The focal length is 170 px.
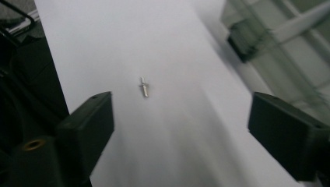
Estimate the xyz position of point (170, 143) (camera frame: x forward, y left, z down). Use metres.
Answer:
(0.138, -0.005, 0.041)

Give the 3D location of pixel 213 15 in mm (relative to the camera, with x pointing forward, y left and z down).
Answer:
(161, -47, -75)

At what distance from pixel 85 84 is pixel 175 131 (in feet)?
0.311

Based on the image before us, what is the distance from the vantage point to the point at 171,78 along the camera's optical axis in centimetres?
15.1

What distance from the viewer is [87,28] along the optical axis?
174 mm

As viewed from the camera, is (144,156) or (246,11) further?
(144,156)

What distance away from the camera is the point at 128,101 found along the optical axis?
5.93 inches

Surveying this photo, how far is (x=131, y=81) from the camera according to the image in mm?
155

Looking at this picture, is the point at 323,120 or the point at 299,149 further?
the point at 323,120

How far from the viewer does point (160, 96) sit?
0.486 feet

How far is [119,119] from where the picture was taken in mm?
148

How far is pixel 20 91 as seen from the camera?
0.213 m

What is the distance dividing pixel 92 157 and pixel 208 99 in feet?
0.331

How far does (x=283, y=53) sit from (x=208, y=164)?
0.307 feet

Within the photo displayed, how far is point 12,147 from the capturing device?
0.544 feet

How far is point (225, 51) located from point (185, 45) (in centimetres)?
3.7

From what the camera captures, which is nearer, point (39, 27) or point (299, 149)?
point (299, 149)
